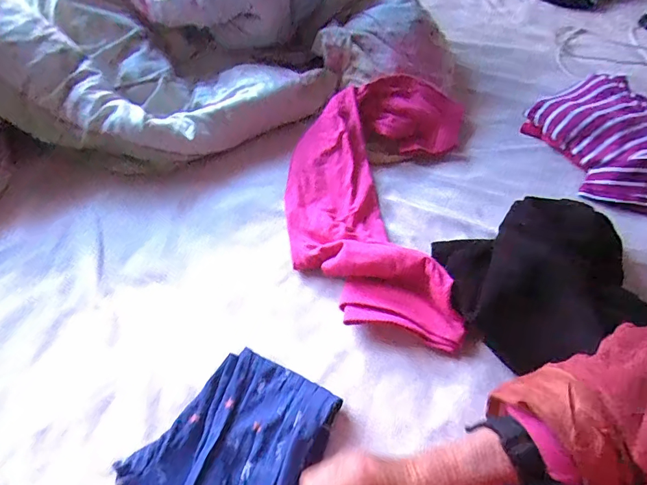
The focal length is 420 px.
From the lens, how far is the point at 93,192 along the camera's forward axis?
76.7 centimetres

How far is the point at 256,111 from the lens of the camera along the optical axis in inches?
31.06

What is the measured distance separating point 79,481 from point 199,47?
2.735ft

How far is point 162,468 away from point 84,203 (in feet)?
1.618

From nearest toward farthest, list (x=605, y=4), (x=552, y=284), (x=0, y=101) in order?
(x=552, y=284) < (x=0, y=101) < (x=605, y=4)

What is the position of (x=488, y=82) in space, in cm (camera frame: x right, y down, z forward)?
(35.2, -34.3, 90.0)

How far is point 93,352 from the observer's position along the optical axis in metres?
0.577

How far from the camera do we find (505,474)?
31.4 cm

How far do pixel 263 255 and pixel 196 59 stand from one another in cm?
55.0

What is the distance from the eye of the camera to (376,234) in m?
0.661

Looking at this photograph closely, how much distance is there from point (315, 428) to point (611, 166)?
0.640 m

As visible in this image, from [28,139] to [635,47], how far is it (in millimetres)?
1344

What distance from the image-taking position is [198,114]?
2.500 feet

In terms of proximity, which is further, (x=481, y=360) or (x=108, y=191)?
(x=108, y=191)

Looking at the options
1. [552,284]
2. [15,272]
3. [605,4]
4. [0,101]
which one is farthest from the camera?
[605,4]

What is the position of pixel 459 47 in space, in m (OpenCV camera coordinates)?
(0.340, -0.488, 1.057)

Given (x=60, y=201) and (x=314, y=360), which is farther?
(x=60, y=201)

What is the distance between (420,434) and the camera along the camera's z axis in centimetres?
49.8

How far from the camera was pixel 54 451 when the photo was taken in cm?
50.1

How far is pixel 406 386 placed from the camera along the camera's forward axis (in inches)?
20.90

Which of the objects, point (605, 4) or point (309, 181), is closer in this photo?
point (309, 181)

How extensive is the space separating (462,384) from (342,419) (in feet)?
0.510

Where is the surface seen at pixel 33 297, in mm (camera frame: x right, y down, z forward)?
(-437, 84, 635)
